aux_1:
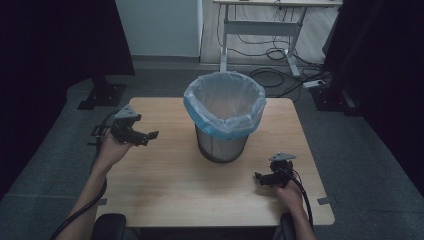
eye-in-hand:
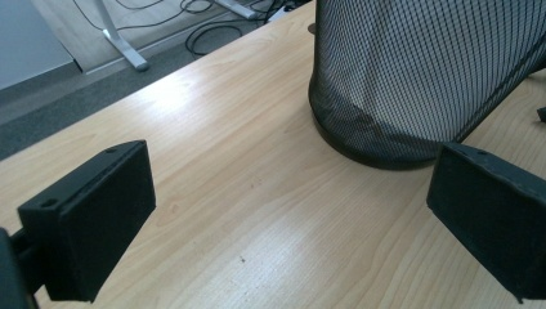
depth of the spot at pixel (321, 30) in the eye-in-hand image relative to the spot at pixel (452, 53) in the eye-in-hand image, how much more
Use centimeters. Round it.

Approximately 6 cm

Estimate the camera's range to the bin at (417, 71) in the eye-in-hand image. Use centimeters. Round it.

Approximately 21 cm

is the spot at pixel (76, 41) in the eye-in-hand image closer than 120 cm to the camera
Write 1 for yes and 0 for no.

0

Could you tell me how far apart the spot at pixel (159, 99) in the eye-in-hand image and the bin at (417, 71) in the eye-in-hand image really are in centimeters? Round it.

Approximately 33 cm

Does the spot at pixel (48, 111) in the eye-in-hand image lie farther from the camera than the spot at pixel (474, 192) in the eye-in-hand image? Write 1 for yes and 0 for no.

1

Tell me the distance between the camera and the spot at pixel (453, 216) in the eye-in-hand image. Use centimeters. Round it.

Approximately 8 cm

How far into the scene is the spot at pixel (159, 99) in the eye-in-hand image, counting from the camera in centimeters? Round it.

Approximately 40 cm

